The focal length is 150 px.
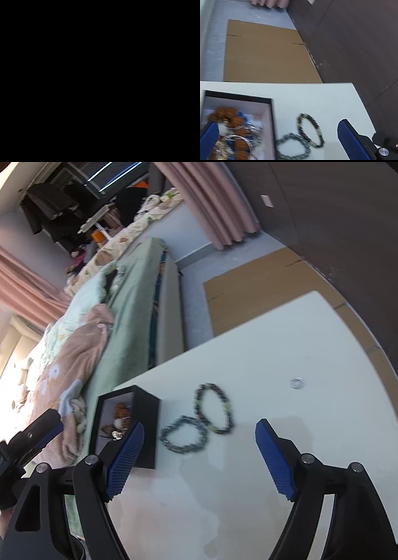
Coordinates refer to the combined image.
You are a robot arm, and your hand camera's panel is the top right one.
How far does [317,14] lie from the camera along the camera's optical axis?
1.20m

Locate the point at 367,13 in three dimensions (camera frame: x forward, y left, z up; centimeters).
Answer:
(77.6, -42.9, 39.9)

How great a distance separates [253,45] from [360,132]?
0.95m

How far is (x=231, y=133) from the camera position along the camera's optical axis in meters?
0.19

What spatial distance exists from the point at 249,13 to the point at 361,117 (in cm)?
140.0

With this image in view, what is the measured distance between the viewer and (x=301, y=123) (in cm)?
29.2

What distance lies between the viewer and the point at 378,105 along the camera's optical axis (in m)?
0.72

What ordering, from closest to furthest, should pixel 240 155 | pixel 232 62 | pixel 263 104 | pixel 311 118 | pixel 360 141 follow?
pixel 360 141, pixel 240 155, pixel 263 104, pixel 311 118, pixel 232 62

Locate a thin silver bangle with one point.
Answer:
(235,151)

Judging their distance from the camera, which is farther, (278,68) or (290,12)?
(290,12)

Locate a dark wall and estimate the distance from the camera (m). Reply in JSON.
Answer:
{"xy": [387, 9], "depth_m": 0.659}

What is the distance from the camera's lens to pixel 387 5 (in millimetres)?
655

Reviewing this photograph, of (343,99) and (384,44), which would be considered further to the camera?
(384,44)

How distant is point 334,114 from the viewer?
0.35 m

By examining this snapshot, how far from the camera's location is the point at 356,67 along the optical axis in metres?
0.87

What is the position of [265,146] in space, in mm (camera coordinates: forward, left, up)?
(217, 50, -106)

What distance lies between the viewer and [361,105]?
16.32 inches

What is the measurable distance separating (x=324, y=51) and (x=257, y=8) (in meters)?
0.94

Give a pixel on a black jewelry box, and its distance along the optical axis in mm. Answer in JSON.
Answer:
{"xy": [272, 137], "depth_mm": 198}

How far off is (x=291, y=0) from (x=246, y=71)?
1171 mm
